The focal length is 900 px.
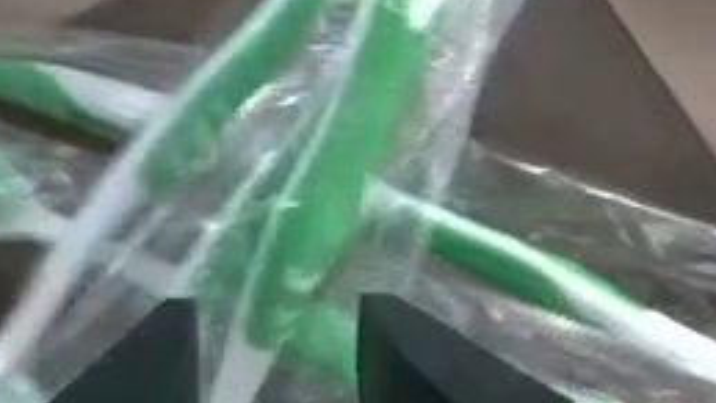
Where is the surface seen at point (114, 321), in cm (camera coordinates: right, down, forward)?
(-3.9, 1.9, 13.9)

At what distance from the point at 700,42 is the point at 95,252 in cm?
13.9

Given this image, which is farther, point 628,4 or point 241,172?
point 628,4

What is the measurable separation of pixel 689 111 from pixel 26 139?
138 millimetres

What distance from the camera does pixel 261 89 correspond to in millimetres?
137

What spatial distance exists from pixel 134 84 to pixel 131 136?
12 mm

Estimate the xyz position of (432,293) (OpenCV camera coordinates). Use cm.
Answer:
(1.2, 1.6, 15.8)

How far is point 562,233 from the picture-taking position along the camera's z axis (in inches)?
7.17

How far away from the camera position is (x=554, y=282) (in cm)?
16.3

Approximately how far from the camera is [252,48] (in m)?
0.138

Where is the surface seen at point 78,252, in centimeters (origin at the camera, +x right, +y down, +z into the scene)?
(-4.6, 0.8, 14.2)

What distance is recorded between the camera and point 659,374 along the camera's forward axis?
6.44 inches

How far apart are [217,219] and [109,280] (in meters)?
0.021

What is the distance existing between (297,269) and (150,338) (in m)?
0.046

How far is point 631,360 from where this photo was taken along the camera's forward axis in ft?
0.536

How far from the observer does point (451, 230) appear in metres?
0.161

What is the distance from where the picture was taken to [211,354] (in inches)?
5.14

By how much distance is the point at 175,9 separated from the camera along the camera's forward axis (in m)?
0.172
